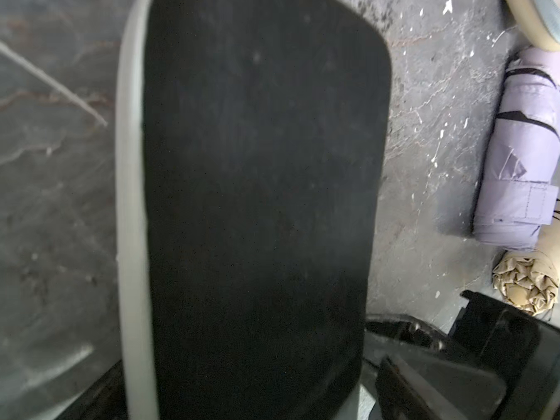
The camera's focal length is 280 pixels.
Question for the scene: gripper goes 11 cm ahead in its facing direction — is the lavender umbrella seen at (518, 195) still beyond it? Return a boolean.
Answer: True
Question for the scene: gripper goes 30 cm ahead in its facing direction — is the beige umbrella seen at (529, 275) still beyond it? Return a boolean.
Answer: False
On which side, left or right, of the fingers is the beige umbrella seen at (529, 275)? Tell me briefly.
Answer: right
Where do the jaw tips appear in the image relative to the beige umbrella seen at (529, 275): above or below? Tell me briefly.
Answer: The jaw tips appear below the beige umbrella seen at (529, 275) in the image.
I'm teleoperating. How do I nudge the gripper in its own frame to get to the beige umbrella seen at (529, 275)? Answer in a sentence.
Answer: You'd move 28.5 cm right, 9.4 cm down and 17.3 cm forward.
